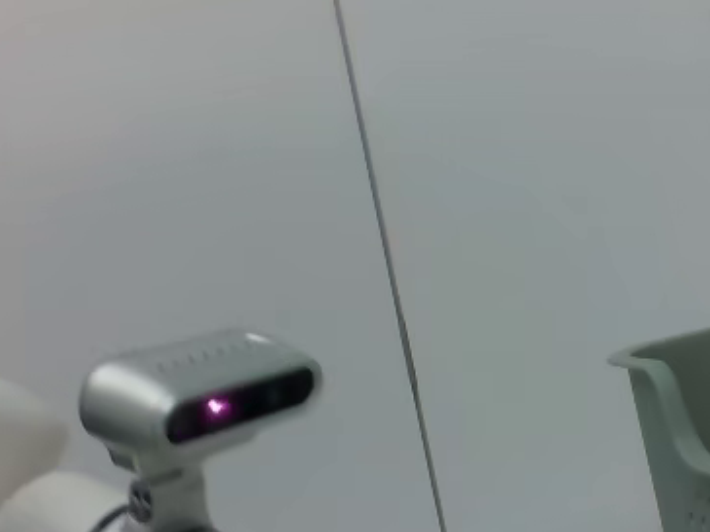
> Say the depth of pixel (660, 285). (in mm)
863
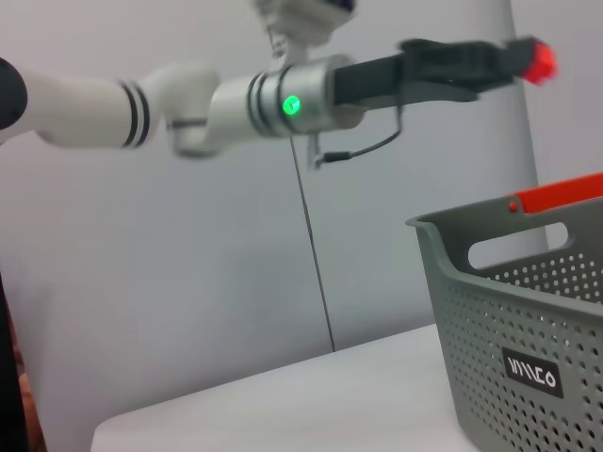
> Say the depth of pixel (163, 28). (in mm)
755
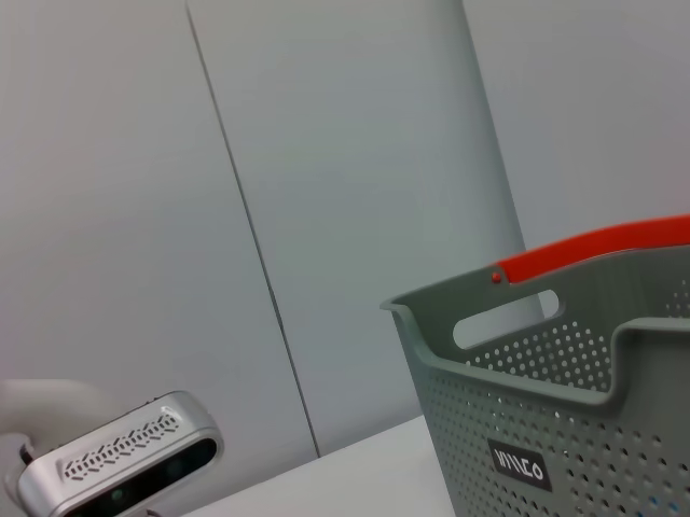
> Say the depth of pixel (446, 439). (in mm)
481
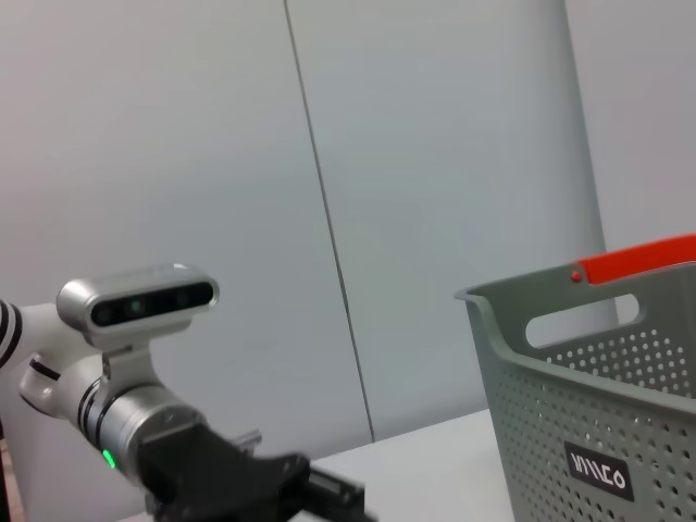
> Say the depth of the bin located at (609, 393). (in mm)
332
